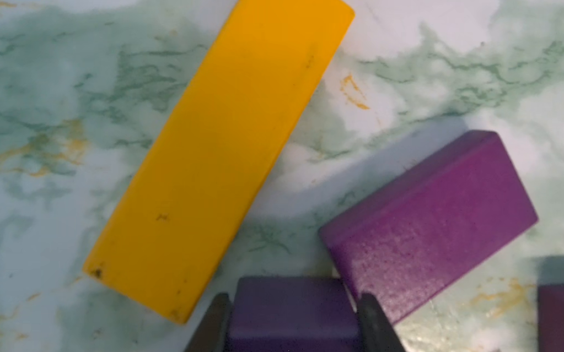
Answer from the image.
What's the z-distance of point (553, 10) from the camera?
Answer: Approximately 4.8 inches
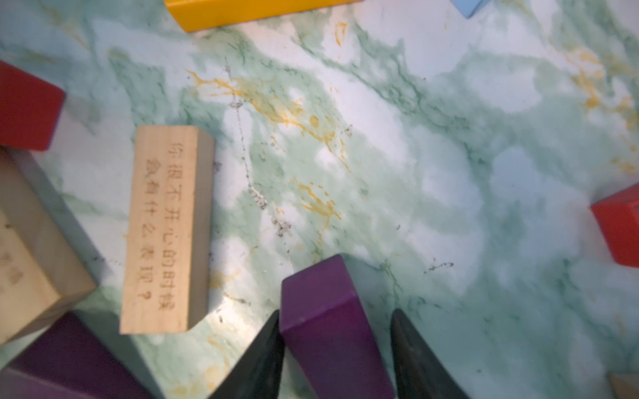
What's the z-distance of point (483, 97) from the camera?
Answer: Approximately 4.6 inches
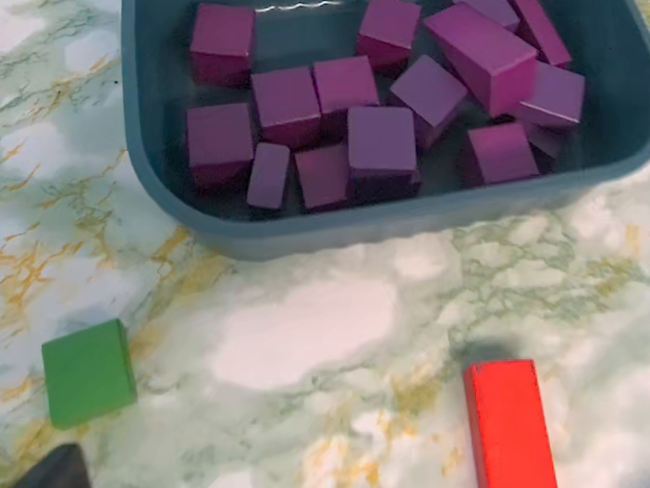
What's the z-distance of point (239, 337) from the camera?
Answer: Approximately 11.5 inches
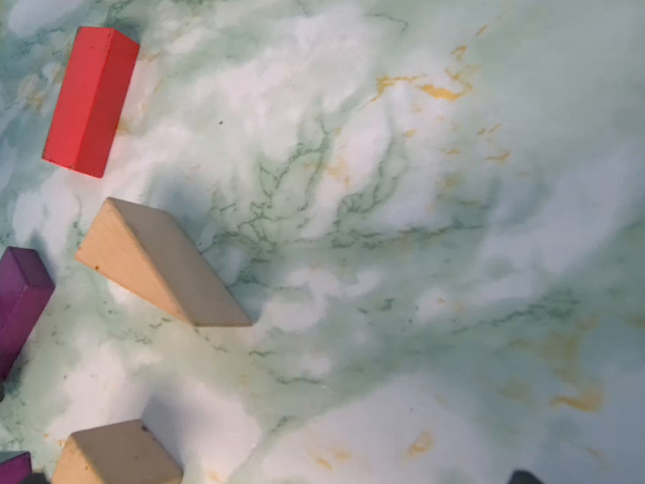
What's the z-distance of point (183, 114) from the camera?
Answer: Approximately 7.1 inches
